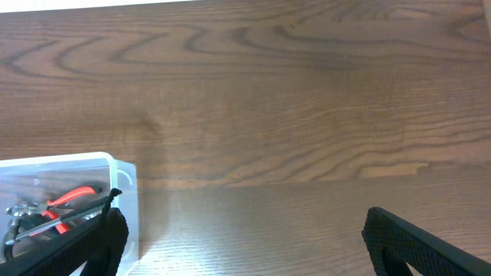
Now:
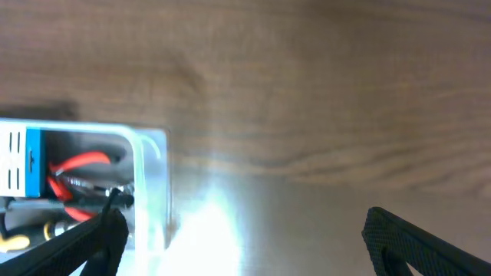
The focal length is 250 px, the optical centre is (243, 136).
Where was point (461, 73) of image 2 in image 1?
[326, 99]
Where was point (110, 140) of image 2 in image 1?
[94, 177]
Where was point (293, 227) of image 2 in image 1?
[235, 223]
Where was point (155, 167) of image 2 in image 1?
[129, 192]
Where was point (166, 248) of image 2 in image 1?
[139, 258]
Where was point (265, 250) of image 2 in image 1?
[216, 246]
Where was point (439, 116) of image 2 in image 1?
[320, 128]
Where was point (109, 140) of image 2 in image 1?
[92, 177]
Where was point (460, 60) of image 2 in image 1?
[323, 92]
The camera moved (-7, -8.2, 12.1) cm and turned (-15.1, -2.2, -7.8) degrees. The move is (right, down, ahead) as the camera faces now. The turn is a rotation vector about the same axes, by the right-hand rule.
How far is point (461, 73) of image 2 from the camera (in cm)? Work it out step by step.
In image 1: (326, 99)
Lens distortion: small
With the camera's turn undone = (326, 99) rotated by (15.1, 2.2, 7.8) degrees = (353, 40)
Shift in x = 353 - 461 = -108 px
Pixels from centre = 353 - 243 = 110 px
Depth = (focal length * move right - pixels from centre * move ahead) / shift = (250 * (-7) - 110 * 12.1) / (-108) = (-1750 - 1331) / (-108) = -3081 / (-108) = 28.5 cm
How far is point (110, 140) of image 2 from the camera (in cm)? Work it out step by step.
In image 1: (94, 177)
Lens distortion: small
With the camera's turn undone = (94, 177) rotated by (15.1, 2.2, 7.8) degrees = (107, 91)
Shift in y = 91 - 140 = -49 px
Pixels from centre = 91 - 136 = -45 px
Depth = (focal length * move down - pixels from centre * move ahead) / shift = (250 * (-8.2) - (-45) * 12.1) / (-49) = (-2050 - (-544.5)) / (-49) = -1505.5 / (-49) = 30.7 cm
